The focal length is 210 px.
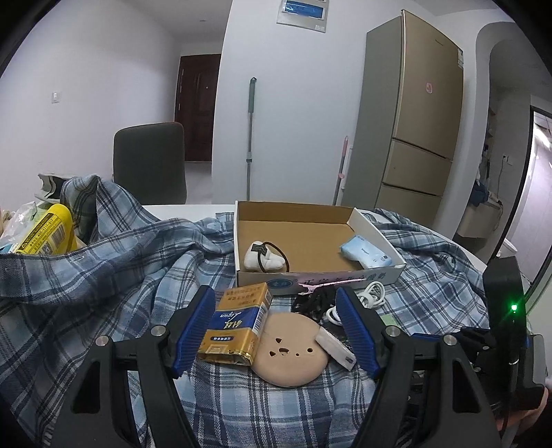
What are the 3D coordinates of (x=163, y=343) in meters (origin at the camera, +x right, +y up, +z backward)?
(-0.043, -0.043, -0.066)

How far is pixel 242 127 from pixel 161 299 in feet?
4.189

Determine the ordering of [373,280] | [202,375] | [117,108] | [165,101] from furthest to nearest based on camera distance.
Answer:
1. [165,101]
2. [117,108]
3. [373,280]
4. [202,375]

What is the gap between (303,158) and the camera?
4.512ft

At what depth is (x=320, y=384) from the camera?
0.155 m

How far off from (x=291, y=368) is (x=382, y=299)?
5.95 inches

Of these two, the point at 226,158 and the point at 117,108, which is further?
the point at 117,108

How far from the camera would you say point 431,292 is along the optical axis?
273 millimetres

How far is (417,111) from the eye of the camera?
2.534 feet

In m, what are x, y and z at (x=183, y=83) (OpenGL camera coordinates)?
(-1.690, 2.729, -2.908)

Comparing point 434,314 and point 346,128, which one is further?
point 346,128

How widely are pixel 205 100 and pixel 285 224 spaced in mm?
3809

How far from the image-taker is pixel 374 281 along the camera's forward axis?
244 millimetres

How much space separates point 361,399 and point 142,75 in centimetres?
327.7

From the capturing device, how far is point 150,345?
0.061 meters

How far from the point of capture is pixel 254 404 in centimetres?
13.1

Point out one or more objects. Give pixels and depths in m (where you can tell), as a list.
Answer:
- dark chair (150,162): 0.818 m
- yellow packet (48,231)
- tall fridge (411,114): 0.786 m

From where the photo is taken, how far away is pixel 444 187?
3.324ft
